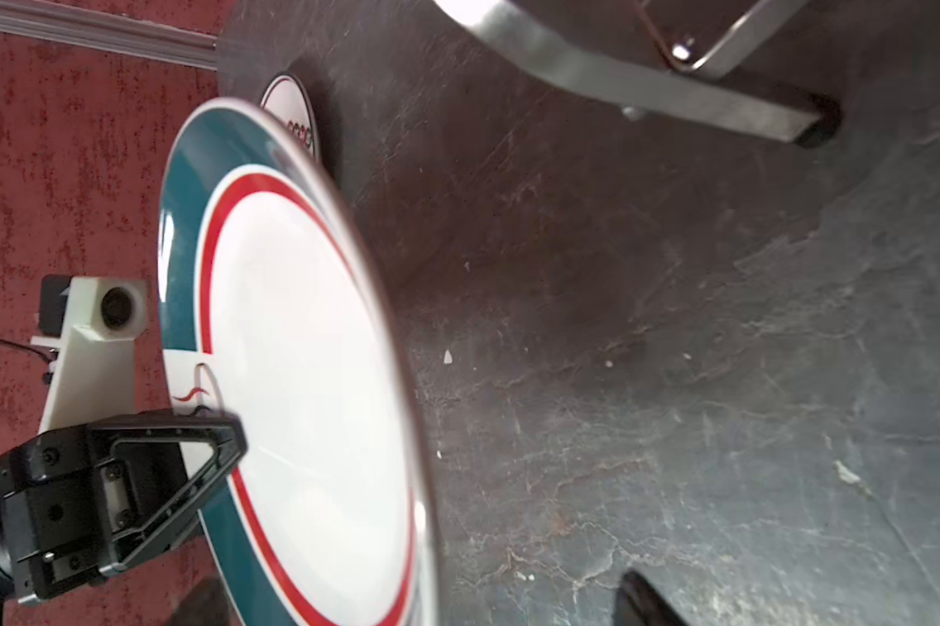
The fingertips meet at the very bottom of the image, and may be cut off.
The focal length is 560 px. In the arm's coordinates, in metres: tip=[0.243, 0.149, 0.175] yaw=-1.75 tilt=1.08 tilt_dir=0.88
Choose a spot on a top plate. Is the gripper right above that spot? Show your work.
Top plate: at (281, 351)
Where the gripper would land: (851, 462)
Error right in the image ~ -0.125 m
Error up in the image ~ 0.029 m
Image right, in the arm's axes = (cos(yaw), sin(yaw)) = (cos(-1.75), sin(-1.75)) = (-0.178, -0.984)
Image up, in the arm's axes = (-sin(yaw), cos(yaw)) = (0.984, -0.178)
Move = error right * image right + error up * image up = -0.125 * (-0.178, -0.984) + 0.029 * (0.984, -0.178) = (0.051, 0.118) m
Target = tip + move = (0.243, 0.149) + (0.051, 0.118) = (0.294, 0.267) m
Length of the move = sqrt(0.051**2 + 0.118**2) = 0.129 m
Lined up (within 0.02 m)? 0.129 >= 0.02, so no
